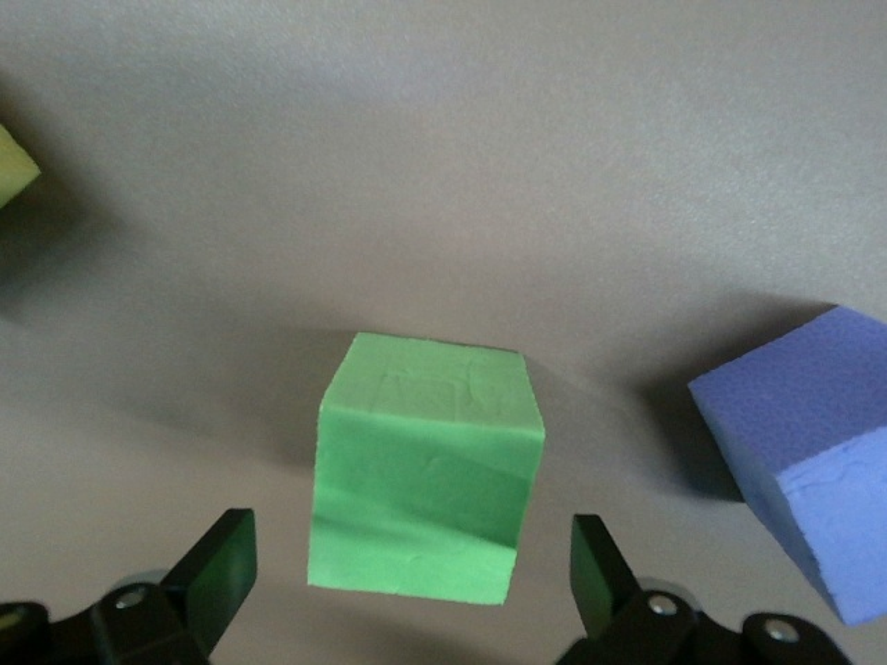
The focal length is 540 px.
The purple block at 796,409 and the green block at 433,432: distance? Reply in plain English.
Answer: A string stretched from the purple block at 796,409 to the green block at 433,432 would measure 10.8 cm.
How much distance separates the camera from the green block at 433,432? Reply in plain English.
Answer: The green block at 433,432 is at a depth of 14.1 cm.
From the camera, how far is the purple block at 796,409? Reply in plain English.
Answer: The z-distance from the camera to the purple block at 796,409 is 15.7 cm.
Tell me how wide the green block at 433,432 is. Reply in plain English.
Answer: The green block at 433,432 is approximately 5.9 cm in width.
